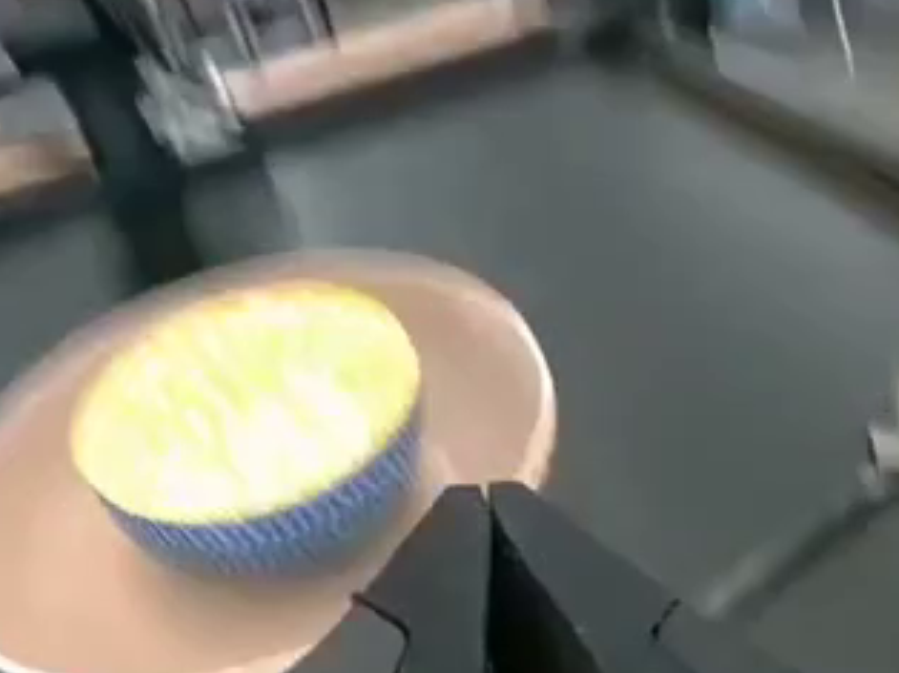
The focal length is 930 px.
Prompt: how wide the yellow patterned dish is? (Unit: cm) Use a full sentence.
Response: Width-wise, the yellow patterned dish comes in at 11.4 cm.

